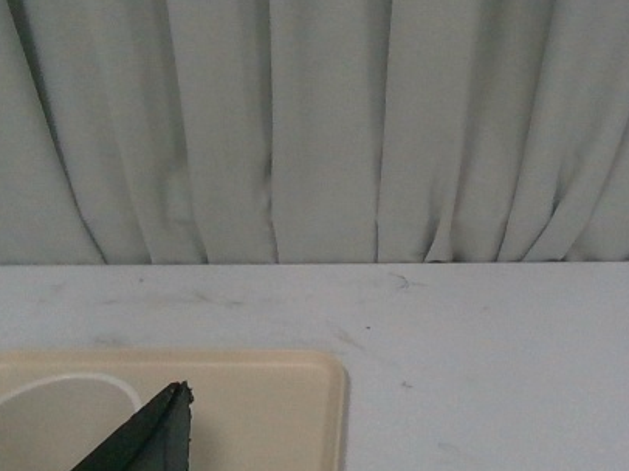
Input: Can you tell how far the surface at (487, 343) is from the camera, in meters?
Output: 0.515 meters
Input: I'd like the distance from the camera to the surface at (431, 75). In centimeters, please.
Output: 49.0 centimeters
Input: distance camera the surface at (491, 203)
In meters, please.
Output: 0.574 meters
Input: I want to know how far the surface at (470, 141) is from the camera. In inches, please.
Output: 21.0 inches
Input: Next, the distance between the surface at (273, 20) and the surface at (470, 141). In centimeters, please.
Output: 19.4 centimeters
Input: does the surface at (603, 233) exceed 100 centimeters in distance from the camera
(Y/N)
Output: N
